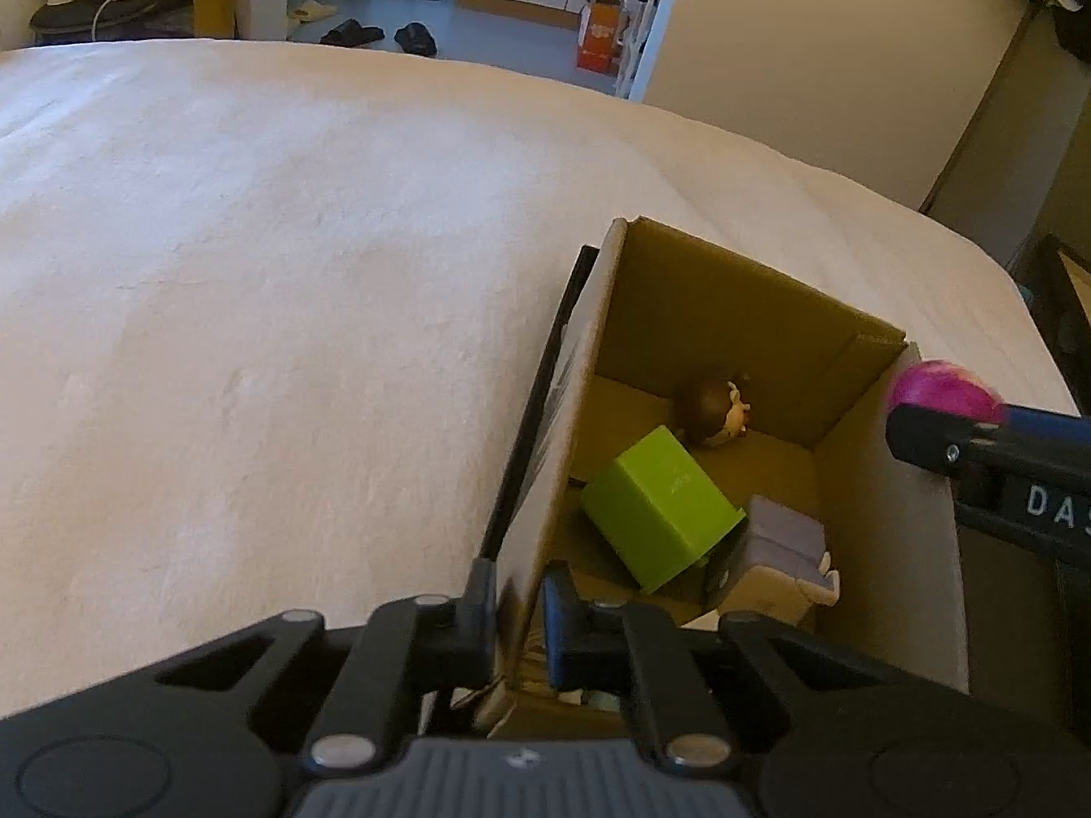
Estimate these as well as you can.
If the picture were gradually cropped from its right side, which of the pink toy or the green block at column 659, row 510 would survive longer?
The green block.
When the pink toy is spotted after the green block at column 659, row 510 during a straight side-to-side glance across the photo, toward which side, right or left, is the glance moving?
Right.
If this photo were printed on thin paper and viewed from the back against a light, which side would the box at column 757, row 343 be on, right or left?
Left.
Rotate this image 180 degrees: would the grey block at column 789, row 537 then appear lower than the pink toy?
No.
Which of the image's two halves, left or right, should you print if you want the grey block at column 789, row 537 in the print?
Right.
